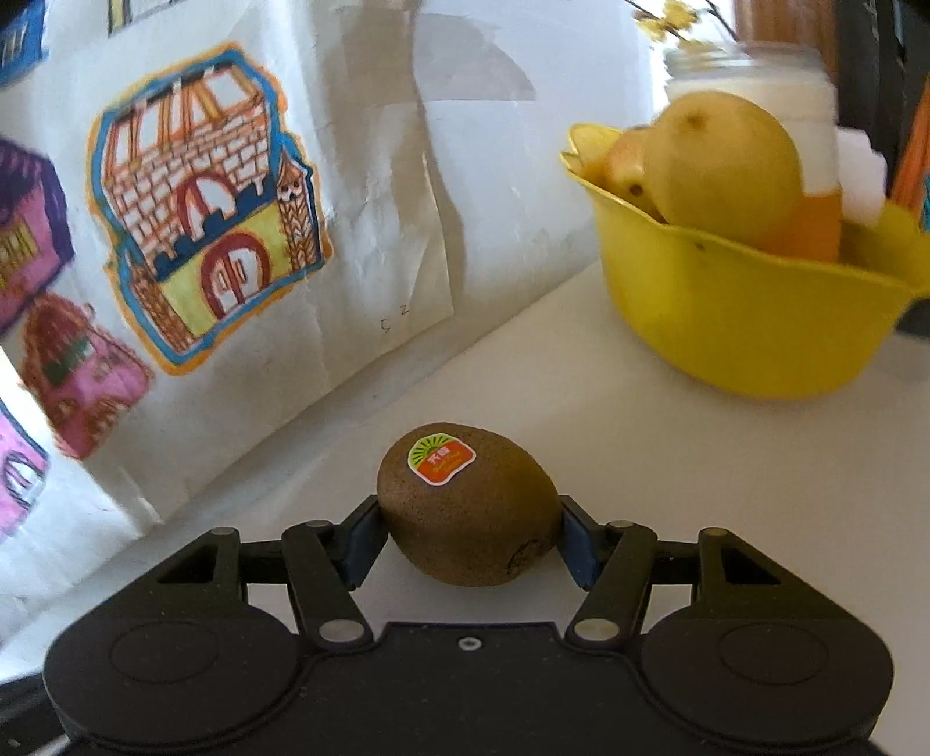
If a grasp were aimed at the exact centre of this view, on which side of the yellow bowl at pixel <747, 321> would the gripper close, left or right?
left
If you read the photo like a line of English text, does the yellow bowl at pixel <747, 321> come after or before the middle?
after
